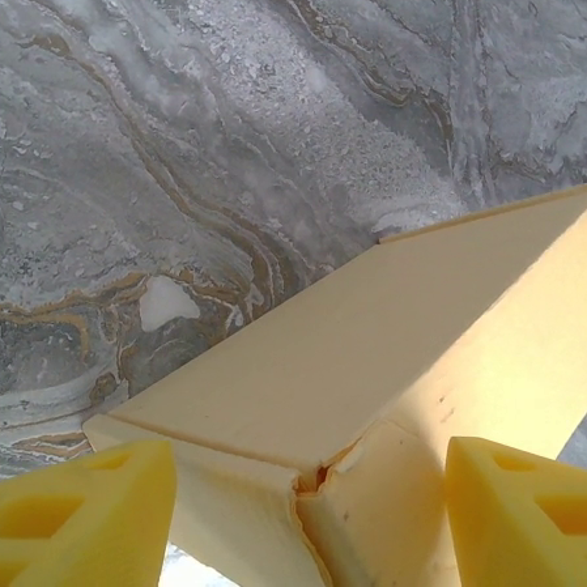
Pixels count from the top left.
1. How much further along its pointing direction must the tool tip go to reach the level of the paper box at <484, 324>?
2.8 cm.
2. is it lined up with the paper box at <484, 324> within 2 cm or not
No.
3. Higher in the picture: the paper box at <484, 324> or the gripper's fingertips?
The paper box at <484, 324>.
